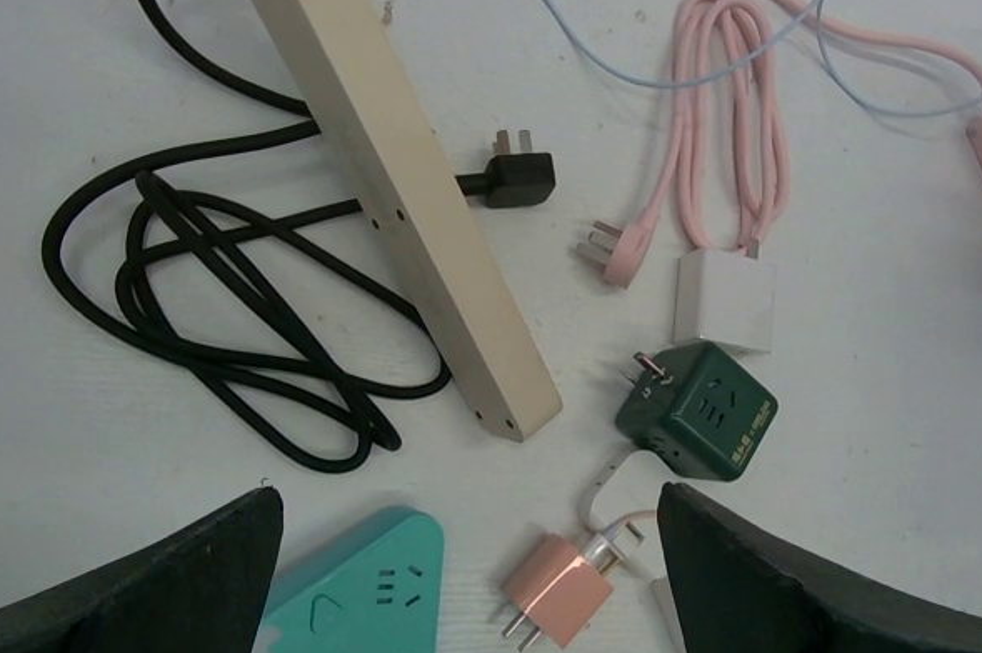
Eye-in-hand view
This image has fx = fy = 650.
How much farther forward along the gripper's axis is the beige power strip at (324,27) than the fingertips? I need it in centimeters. approximately 18.6cm
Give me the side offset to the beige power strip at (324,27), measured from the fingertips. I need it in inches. left 2.4in
